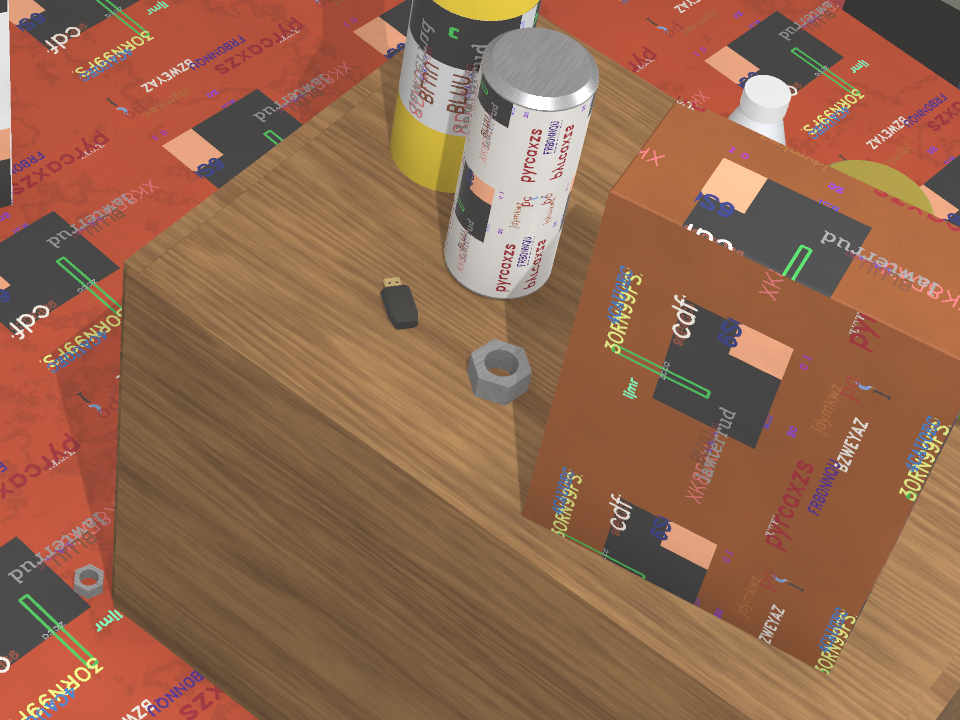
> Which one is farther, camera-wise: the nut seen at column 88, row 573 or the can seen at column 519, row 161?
I think the nut.
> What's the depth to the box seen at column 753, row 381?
878mm from the camera.
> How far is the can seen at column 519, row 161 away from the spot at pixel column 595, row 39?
approx 658mm
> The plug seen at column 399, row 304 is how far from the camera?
Approximately 1067mm.
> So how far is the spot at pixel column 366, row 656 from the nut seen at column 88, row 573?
Just about 230mm.
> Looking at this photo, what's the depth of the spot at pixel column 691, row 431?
Its depth is about 915mm.
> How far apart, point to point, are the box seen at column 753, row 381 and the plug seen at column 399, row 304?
The distance is about 241mm.
